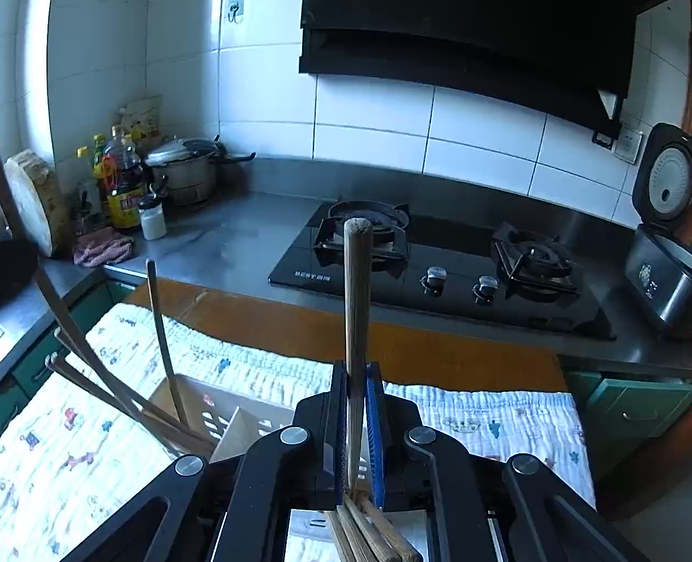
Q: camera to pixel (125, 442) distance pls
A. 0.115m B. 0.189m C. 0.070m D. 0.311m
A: D.
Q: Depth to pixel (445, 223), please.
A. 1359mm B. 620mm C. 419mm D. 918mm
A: D.
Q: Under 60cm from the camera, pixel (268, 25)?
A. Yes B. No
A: B.
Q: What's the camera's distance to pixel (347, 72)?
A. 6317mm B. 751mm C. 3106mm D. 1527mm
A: B.
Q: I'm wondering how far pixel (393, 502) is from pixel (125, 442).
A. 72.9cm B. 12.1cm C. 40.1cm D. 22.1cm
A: C.
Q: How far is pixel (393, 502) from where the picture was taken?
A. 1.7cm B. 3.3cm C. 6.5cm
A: C.
